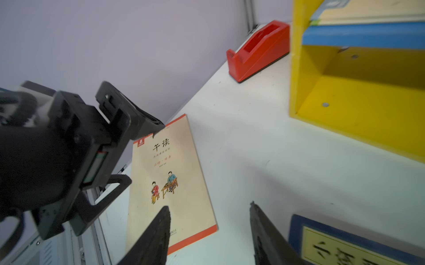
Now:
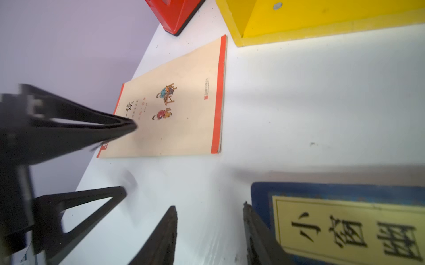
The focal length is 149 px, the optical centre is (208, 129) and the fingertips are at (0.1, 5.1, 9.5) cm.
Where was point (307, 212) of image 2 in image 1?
[324, 242]
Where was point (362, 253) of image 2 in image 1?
out of view
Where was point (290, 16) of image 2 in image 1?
[333, 116]
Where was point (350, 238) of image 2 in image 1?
[346, 262]
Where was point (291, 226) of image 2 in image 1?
[313, 247]
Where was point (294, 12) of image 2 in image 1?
[336, 115]
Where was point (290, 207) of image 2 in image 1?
[314, 235]
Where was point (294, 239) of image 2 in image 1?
[313, 254]
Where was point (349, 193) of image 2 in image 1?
[352, 239]
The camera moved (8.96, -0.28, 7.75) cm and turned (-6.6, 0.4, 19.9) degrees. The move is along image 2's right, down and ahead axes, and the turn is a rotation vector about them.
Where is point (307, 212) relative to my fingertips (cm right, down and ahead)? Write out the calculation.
Match in image 1: (324, 242)
Lens distortion: small, but non-square pixels can throw off triangulation
Depth by eye ~ 9.1 cm
Right of the camera ~ 6.1 cm
Down from the camera ~ 4.8 cm
From the fingertips = (right, down, depth) - fingertips = (6.1, 4.8, 9.1) - (0.1, 5.1, 9.5) = (6.0, -0.3, -0.4) cm
Between the fingers? no
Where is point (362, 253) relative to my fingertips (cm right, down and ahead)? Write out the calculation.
Match in image 1: out of view, so can't triangulate
Depth by eye ~ 7.6 cm
Right of the camera ~ 7.9 cm
Down from the camera ~ 6.0 cm
From the fingertips = (right, down, depth) - fingertips = (7.9, 6.0, 7.6) - (0.1, 5.1, 9.5) = (7.8, 0.9, -1.9) cm
Between the fingers? no
